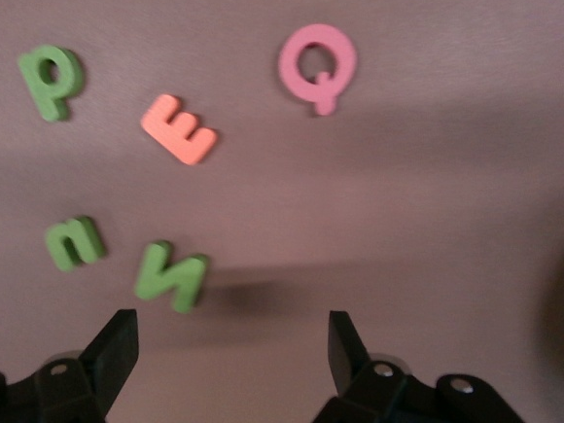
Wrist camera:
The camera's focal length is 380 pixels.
Which way is the green letter at column 51, row 92 from the fingertips, left or right, and how far (cm)? A rough figure will do. Say it as you would aloud. nine centimetres to the left
How far up or down in the gripper frame must the TCP shift to be aligned with the green letter at column 51, row 92 (cm)? A rough figure will do. Say it as you would aloud. eleven centimetres up
What is the projected distance from the fingertips to the green letter at column 51, row 92 along the approach direction (cm)? A rough figure will do. Say it as you would aloud. two centimetres
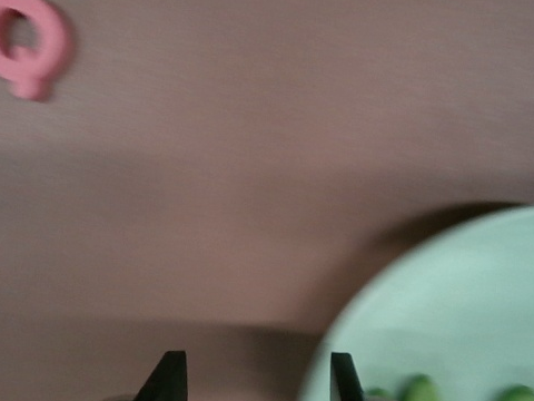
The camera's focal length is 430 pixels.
Which way is the green plate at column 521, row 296 from the fingertips, left or right, and how far (cm)? A rough figure will do. Say it as you would aloud. eleven centimetres to the right
How far up or down in the gripper frame must the TCP shift to be aligned with the green plate (cm)? A rough figure will do. Say it as you would aloud. three centimetres up
What is the projected distance from the fingertips to the green plate along the approach direction (cm)? A rough figure will do. Say it as you would aloud. two centimetres
